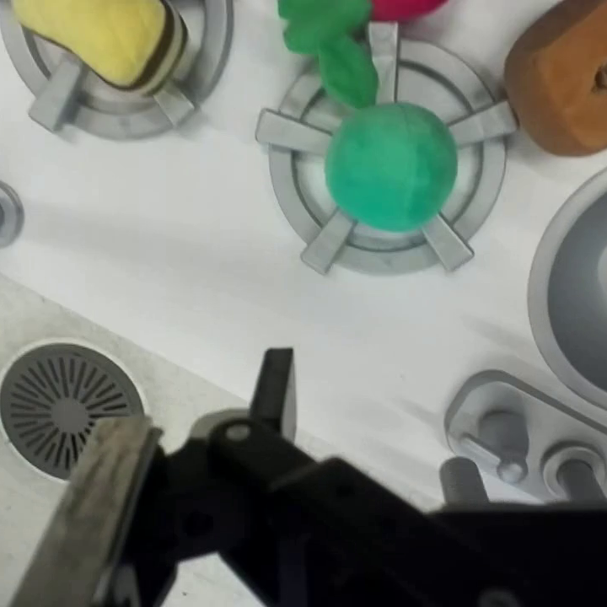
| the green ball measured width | 0.067 meters. |
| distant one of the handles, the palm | The handles. |
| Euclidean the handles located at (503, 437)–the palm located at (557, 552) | 0.286 meters. |
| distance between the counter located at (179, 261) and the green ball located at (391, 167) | 0.170 meters. |
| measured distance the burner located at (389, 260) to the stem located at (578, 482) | 0.175 meters. |
